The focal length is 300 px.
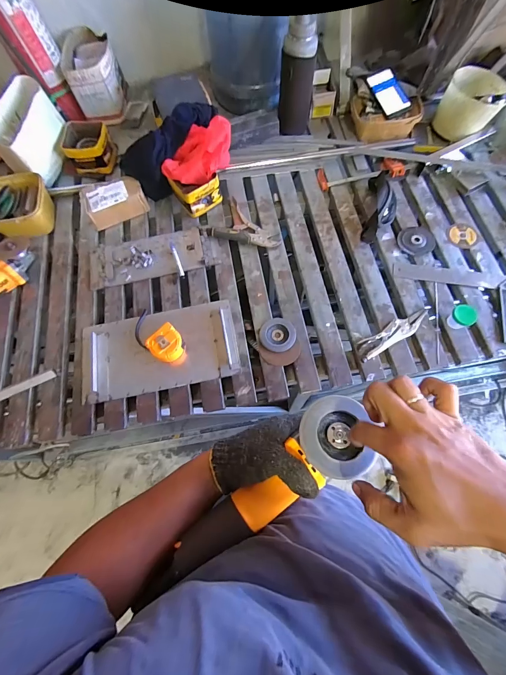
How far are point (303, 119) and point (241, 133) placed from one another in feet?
0.651

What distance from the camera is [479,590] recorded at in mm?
1213

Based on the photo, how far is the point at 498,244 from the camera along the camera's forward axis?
82.0 centimetres

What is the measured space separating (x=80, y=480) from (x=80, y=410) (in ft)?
3.190

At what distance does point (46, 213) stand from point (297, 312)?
0.758 meters

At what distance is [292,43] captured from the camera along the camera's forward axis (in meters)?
0.761

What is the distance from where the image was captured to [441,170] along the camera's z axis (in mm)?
877

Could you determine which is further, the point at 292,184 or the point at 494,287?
the point at 292,184

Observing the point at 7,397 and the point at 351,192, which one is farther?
the point at 351,192

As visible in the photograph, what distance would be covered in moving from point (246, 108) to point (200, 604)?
1.222m

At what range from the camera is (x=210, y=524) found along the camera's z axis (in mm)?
364

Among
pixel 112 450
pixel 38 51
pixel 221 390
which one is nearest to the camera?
pixel 221 390

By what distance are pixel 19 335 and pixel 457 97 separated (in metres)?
1.342

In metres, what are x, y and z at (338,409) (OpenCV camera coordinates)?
(0.104, 0.088, 0.371)

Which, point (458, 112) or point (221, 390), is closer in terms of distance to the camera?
point (221, 390)

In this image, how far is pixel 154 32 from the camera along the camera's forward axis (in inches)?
38.94

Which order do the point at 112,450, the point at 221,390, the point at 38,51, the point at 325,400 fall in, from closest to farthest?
the point at 325,400, the point at 221,390, the point at 38,51, the point at 112,450

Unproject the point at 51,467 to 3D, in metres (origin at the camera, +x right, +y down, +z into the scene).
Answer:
(-0.960, 0.621, 1.447)

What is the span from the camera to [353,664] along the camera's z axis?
0.745 ft

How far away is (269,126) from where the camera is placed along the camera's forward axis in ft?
3.035

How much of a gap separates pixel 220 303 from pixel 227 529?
1.756ft

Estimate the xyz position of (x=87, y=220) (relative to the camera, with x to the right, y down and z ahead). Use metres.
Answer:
(-0.484, -0.341, 0.886)

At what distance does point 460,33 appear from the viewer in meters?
0.805
